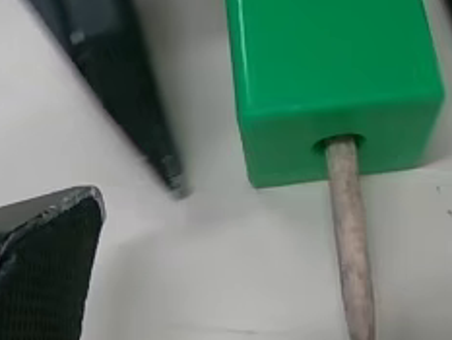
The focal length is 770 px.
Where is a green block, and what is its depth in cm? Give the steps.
Pixel: (330, 34)
Edge pixels: (233, 68), (432, 44)
Apparent size = sqrt((432 - 233)^2 + (68 - 44)^2) = 200 px
True size ≈ 2.8 cm
Depth = focal length * true size / apparent size = 770 * 2.8 / 200 = 10.8 cm
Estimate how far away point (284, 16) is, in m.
0.11
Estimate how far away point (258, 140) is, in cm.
10.8
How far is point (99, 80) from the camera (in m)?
0.11
